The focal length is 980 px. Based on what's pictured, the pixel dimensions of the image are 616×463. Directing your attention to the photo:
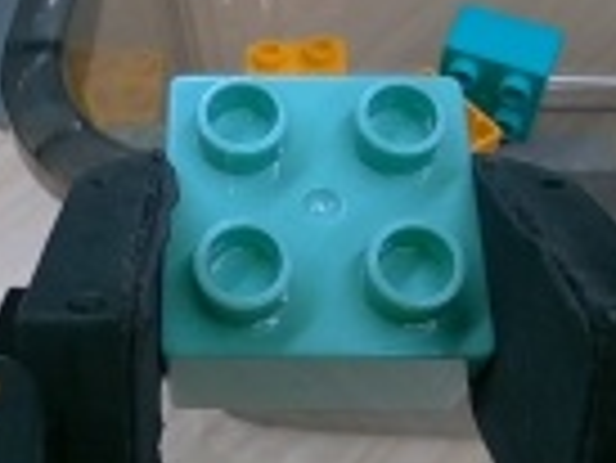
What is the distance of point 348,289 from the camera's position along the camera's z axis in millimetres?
99

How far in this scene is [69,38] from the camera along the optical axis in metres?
0.172

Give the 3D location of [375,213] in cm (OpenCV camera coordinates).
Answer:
(0.7, -0.2, 10.7)

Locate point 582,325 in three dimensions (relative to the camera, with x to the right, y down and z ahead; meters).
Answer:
(0.021, 0.007, 0.078)

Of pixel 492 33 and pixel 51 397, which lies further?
pixel 492 33

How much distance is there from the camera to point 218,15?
303 mm

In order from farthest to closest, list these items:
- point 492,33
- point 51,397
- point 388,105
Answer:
1. point 492,33
2. point 388,105
3. point 51,397

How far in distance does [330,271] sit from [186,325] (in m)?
0.016

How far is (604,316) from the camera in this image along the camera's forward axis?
76 mm

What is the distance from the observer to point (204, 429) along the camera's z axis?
0.864ft

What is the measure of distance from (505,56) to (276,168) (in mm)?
194

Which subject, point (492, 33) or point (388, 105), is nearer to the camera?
point (388, 105)

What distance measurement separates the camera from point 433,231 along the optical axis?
98mm

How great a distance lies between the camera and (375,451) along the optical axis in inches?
10.27

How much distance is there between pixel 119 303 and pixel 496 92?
0.778 ft

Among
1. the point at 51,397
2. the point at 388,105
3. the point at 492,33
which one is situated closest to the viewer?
the point at 51,397

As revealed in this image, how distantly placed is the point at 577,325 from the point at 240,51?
0.834 feet

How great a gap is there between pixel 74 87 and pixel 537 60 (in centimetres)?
16.5

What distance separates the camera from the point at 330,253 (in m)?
0.102

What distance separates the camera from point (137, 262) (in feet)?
0.272

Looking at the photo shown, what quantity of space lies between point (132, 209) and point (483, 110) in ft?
0.729

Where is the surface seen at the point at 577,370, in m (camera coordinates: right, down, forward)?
(0.021, 0.011, 0.079)
